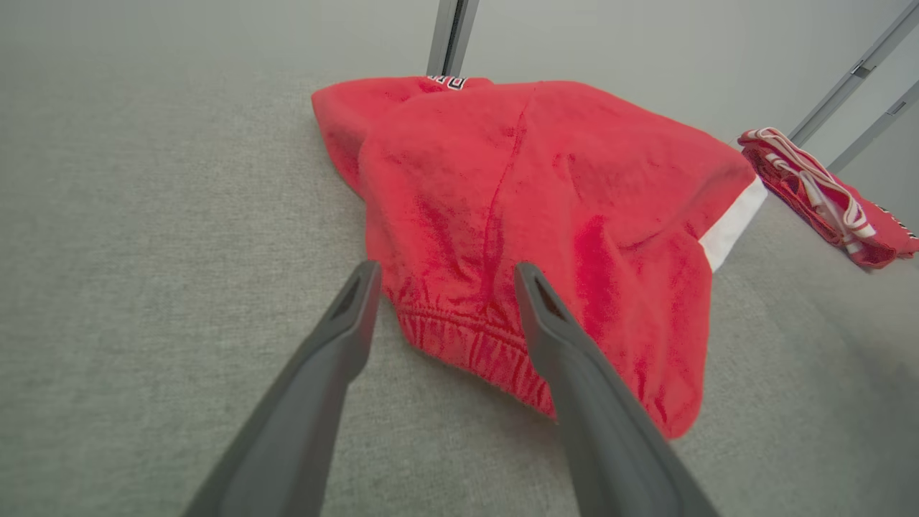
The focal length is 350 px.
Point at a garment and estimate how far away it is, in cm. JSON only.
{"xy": [505, 174], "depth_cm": 15.4}
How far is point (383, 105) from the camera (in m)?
0.220
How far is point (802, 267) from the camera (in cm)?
26.6
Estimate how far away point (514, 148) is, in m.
0.167
